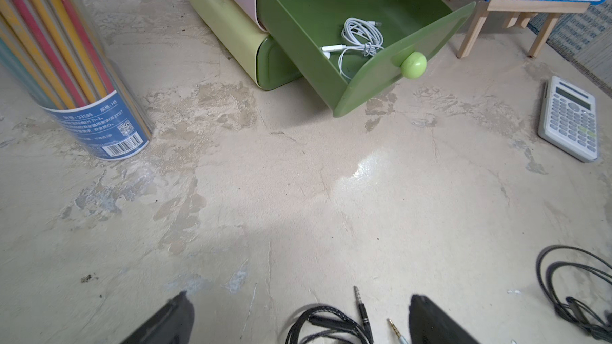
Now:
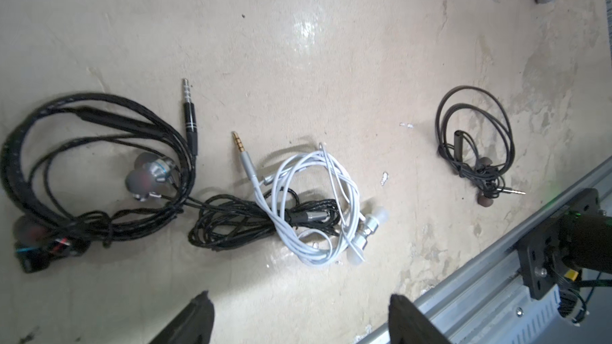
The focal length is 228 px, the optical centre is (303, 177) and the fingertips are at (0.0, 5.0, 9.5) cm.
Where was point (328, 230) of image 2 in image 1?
out of view
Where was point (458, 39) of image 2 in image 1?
[526, 210]
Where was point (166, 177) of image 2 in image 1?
out of view
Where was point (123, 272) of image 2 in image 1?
out of view
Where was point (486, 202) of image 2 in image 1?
out of view
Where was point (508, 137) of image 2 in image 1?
out of view
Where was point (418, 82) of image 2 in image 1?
[508, 252]
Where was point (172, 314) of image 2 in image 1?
out of view
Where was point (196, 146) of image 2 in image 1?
[371, 335]
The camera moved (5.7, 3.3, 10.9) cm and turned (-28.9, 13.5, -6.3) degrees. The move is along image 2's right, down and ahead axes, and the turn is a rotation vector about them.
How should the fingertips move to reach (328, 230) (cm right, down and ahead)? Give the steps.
Match in image 1: out of view, so can't triangulate
Depth ≈ 15.4 cm
Right of the camera ≈ 1.7 cm
Down from the camera ≈ 3.4 cm
Offset = (right, down, depth) - fingertips = (1.7, 3.4, 15.4) - (0.0, 5.0, 9.5) = (1.7, -1.6, 5.9) cm
Between the fingers? no
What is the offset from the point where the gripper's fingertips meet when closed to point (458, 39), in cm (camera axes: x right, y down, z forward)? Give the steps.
Match in image 1: (526, 210)
Lens distortion: small, but non-square pixels can throw off triangulation
Depth ≈ 22.3 cm
Right of the camera ≈ 15.3 cm
Down from the camera ≈ -12.7 cm
Offset = (right, down, depth) - fingertips = (15.3, -12.7, 22.3) - (0.0, 5.0, 9.5) = (15.3, -17.7, 12.8) cm
Between the fingers? no
